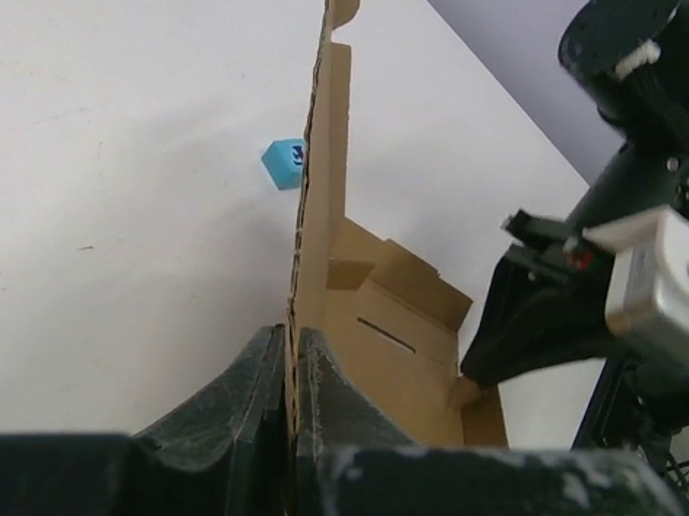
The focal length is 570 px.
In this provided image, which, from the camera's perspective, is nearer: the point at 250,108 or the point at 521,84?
the point at 250,108

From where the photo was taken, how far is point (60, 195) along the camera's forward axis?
0.982 feet

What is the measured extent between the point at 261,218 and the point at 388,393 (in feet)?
0.456

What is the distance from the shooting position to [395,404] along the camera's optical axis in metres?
0.354

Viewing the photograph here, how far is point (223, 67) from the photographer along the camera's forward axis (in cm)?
43.6

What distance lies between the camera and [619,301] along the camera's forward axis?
23.0 centimetres

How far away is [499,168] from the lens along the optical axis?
611 mm

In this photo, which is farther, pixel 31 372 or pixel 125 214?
pixel 125 214

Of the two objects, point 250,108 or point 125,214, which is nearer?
point 125,214

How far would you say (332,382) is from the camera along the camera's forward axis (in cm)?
10.3

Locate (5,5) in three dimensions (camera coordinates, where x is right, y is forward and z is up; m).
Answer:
(-0.211, 0.345, 0.157)

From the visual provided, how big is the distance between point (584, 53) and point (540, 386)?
0.276 metres

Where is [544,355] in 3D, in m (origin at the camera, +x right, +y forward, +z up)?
(0.110, 0.321, -0.054)

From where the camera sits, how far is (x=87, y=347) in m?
0.266

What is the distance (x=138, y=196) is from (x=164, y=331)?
0.086m

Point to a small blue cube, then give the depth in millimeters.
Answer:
(283, 160), 393 millimeters

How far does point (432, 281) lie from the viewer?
1.345 ft
